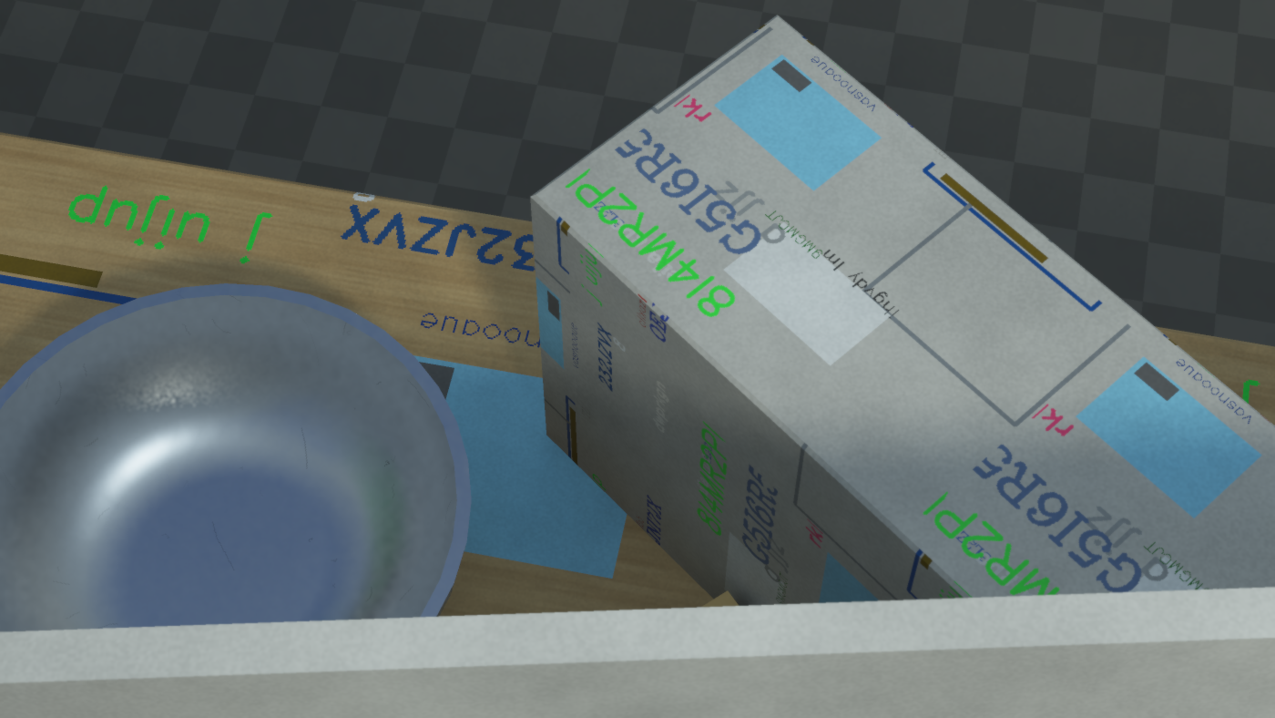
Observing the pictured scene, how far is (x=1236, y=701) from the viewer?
12.42 inches

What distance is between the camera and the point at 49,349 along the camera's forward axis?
18.87 inches

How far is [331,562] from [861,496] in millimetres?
144

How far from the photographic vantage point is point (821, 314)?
408mm

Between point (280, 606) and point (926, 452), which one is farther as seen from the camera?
point (280, 606)

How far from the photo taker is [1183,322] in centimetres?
148.6

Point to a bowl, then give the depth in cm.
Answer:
(227, 469), 49.6 cm

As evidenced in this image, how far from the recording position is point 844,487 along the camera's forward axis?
0.391 m

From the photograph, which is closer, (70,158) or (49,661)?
(49,661)

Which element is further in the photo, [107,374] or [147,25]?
[147,25]

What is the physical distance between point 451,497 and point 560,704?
0.545 feet

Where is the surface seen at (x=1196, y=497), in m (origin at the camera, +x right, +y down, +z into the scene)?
(0.098, 0.024, 0.389)

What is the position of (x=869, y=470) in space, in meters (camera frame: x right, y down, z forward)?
(0.041, 0.020, 0.392)

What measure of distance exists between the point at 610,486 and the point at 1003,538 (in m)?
0.127

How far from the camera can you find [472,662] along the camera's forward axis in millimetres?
294

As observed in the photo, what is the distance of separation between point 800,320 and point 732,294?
13mm

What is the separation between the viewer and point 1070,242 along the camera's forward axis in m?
1.518

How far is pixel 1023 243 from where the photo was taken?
0.416 meters
